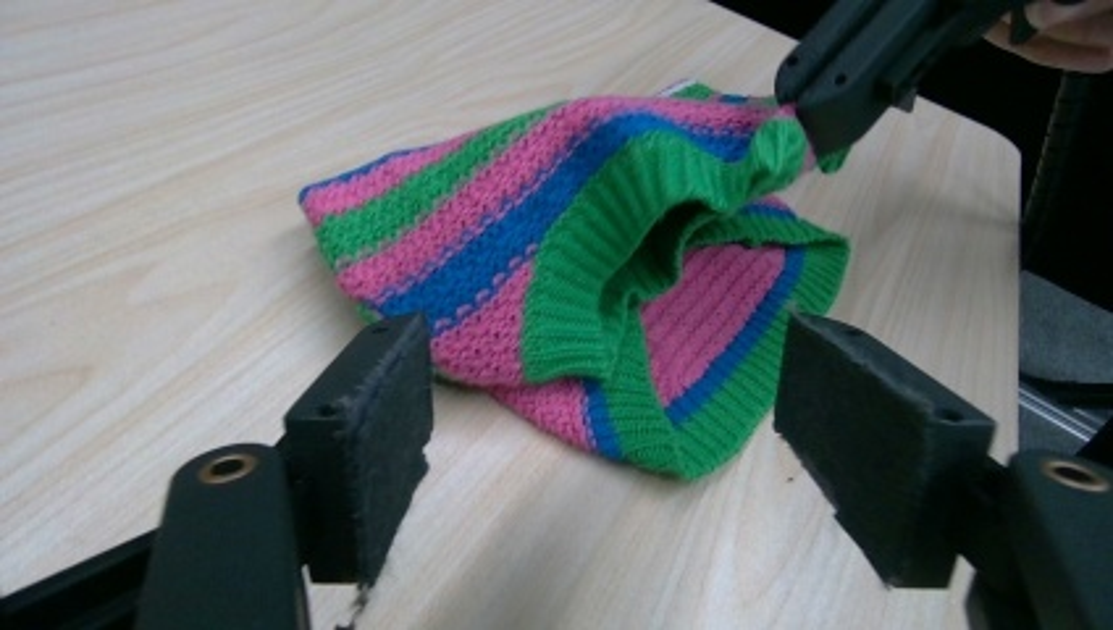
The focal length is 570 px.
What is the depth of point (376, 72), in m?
0.27
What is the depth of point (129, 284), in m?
0.17
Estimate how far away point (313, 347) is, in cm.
16.5
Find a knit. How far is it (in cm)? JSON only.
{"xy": [586, 237], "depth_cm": 15.6}
